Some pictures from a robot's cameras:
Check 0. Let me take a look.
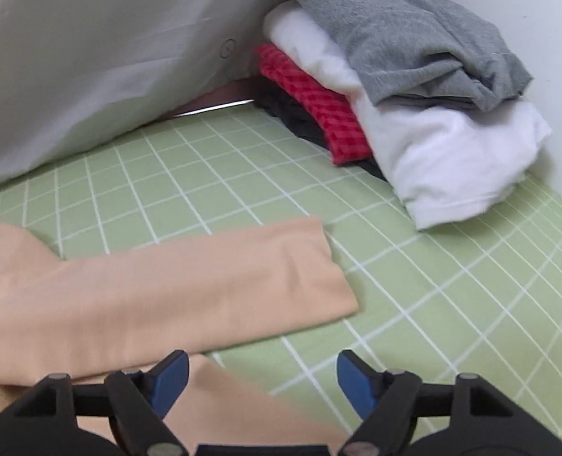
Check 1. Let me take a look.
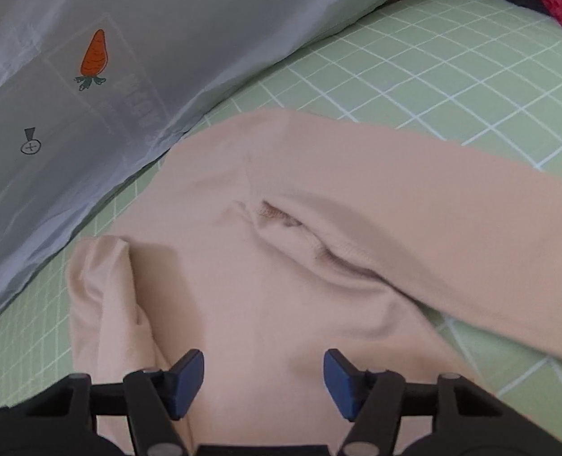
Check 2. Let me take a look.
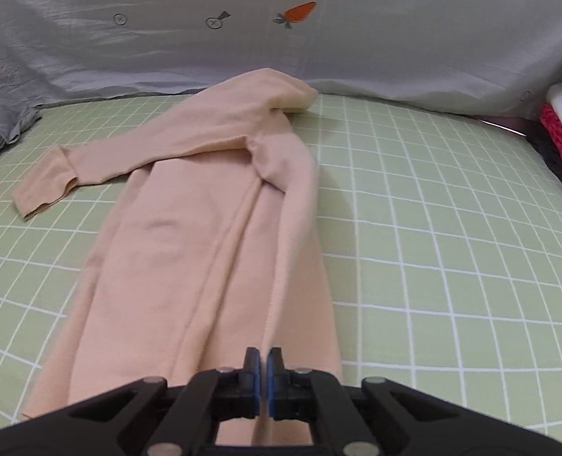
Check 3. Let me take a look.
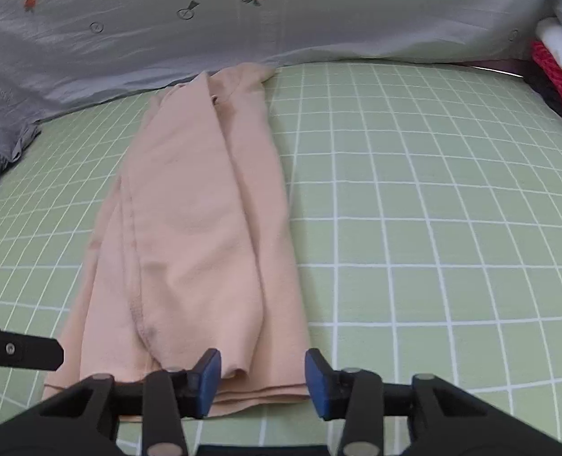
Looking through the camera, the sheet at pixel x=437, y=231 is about 0.250 meters away.
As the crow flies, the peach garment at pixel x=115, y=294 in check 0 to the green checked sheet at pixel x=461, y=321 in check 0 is 0.233 meters.
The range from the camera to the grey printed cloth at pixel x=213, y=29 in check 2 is 0.502 meters.
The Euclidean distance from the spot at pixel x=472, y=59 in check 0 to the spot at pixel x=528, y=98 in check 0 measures 0.111 meters.
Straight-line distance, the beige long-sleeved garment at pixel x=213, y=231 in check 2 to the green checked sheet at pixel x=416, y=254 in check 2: 0.176 meters.
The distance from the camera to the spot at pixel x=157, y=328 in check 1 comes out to 0.233 meters.
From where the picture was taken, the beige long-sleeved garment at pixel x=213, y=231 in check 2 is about 0.273 meters away.
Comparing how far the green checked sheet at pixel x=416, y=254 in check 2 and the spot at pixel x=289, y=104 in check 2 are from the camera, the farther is the spot at pixel x=289, y=104 in check 2.
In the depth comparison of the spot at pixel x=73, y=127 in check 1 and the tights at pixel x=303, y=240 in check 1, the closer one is the tights at pixel x=303, y=240 in check 1.
